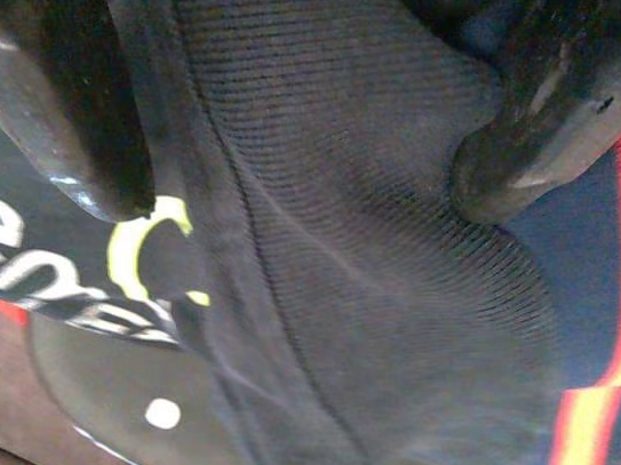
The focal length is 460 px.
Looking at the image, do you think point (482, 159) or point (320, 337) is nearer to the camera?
point (482, 159)

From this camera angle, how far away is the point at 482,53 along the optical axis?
0.083 metres

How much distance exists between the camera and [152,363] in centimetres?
30.4

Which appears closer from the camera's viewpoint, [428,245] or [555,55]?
[555,55]

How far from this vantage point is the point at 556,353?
0.379 ft

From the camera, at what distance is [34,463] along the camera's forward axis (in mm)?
744

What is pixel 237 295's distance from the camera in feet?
0.360

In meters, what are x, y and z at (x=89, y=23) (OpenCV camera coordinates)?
(-0.032, -0.031, 0.066)

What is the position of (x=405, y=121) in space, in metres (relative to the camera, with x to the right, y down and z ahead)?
(0.018, -0.022, 0.089)

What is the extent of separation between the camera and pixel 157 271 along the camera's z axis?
15.4 cm

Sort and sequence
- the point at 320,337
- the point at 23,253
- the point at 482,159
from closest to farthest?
the point at 482,159 → the point at 320,337 → the point at 23,253

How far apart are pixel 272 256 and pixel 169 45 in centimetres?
4.6

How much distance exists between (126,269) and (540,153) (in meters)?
0.134

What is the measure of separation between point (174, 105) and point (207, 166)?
0.50 inches

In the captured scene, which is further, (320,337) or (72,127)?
(320,337)

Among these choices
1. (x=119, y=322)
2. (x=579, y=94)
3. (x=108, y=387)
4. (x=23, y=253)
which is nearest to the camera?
(x=579, y=94)

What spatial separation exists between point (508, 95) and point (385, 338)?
6.7cm

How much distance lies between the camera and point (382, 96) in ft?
0.281

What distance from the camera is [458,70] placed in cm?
8.3

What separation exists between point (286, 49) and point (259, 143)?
0.017 metres

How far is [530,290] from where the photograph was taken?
0.107m

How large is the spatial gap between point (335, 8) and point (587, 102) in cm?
4.1

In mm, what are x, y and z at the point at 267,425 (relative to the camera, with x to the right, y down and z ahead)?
(-15, 64, 148)
